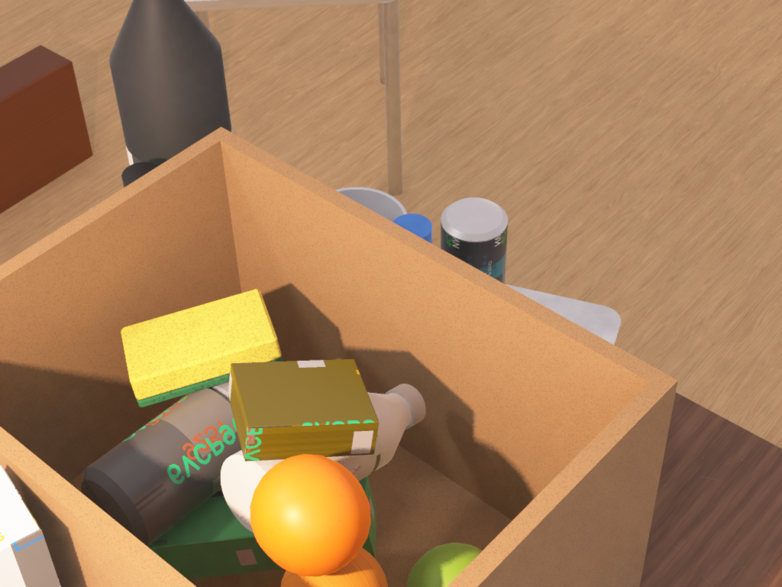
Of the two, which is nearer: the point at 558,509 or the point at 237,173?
the point at 558,509

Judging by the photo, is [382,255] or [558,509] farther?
[382,255]

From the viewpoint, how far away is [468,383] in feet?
3.04

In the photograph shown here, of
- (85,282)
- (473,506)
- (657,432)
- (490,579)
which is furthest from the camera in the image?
(473,506)

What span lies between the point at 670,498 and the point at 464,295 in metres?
0.26

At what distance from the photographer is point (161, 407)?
1.07 metres

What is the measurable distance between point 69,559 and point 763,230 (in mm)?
1934

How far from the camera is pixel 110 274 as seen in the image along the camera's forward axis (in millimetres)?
949

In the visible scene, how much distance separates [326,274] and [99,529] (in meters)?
0.31

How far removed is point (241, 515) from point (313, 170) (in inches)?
72.33

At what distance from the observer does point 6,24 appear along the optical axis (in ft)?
10.07

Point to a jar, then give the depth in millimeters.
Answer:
[166, 465], 866 millimeters

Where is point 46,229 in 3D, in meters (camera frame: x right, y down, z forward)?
(-0.661, -0.122, 2.527)

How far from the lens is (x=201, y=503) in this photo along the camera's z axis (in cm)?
89.9

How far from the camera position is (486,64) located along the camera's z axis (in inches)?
114.21

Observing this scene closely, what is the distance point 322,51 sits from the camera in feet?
9.69

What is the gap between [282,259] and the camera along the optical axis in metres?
1.01

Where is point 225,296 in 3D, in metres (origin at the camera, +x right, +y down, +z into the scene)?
(-0.134, 0.002, 1.068)
